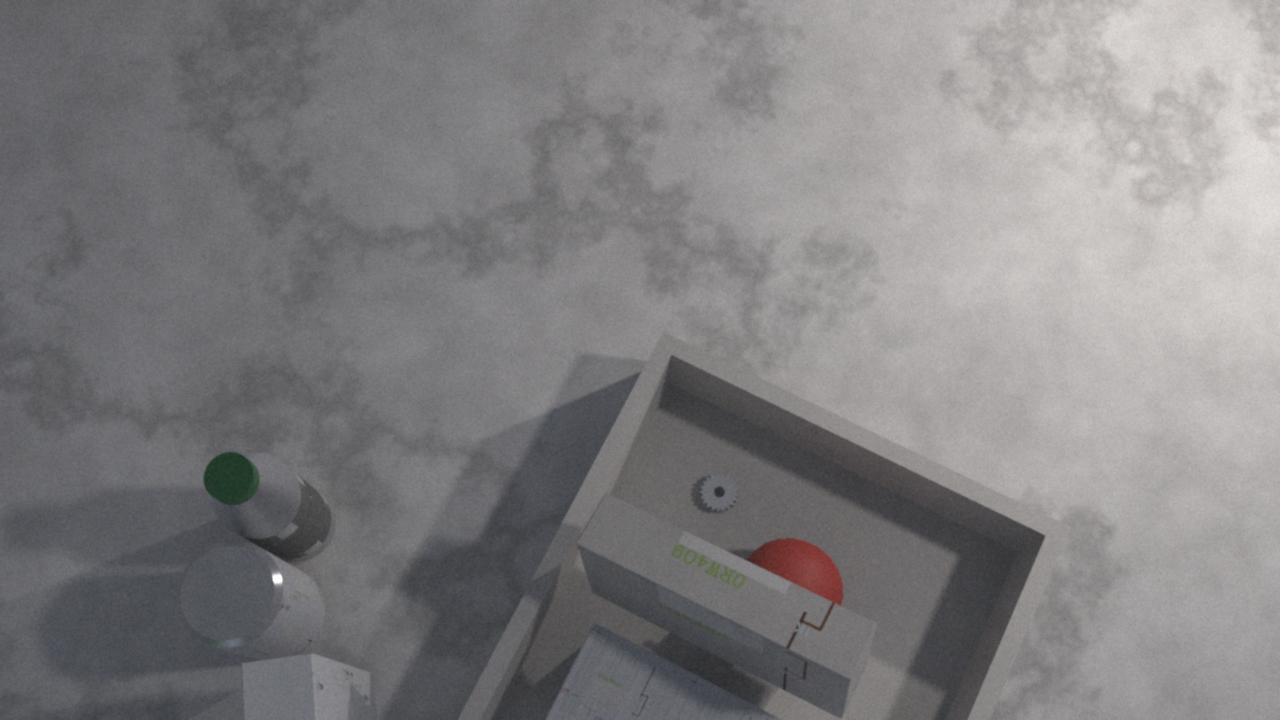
Query: Depth difference? the gear at 714,500 vs. the box at 726,605. (in mm) Answer in a sentence.
Result: Along the optical axis, the gear at 714,500 is offset behind the box at 726,605 by 168 millimetres.
Query: Depth difference? the spot at pixel 178,109 vs. the bottle at 269,505. (in mm) Answer in a sentence.
Result: Along the optical axis, the spot at pixel 178,109 is offset behind the bottle at 269,505 by 228 millimetres.
Query: Depth difference? the spot at pixel 1243,509 vs. the spot at pixel 254,584. (in mm) Answer in a sentence.
Result: Along the optical axis, the spot at pixel 1243,509 is offset behind the spot at pixel 254,584 by 131 millimetres.
Query: Depth difference? the spot at pixel 900,506 vs. the spot at pixel 311,707. (in mm) Answer in a sentence.
Result: Along the optical axis, the spot at pixel 900,506 is offset behind the spot at pixel 311,707 by 205 millimetres.
